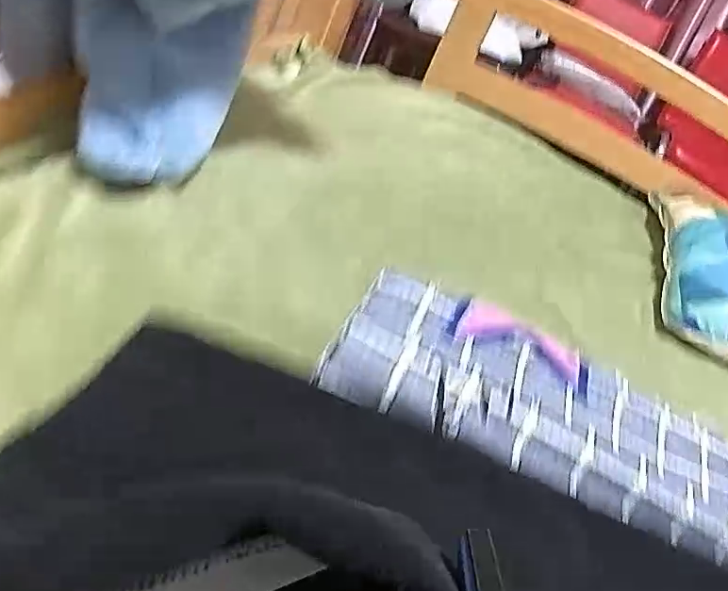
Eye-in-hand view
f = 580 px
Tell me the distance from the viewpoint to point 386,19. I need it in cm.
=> 158.1 cm
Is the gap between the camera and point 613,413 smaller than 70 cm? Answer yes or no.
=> Yes
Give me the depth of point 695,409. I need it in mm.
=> 468 mm
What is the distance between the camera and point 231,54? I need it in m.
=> 0.516 m
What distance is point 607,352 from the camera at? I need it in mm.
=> 493 mm
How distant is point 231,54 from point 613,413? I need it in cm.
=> 46.1 cm
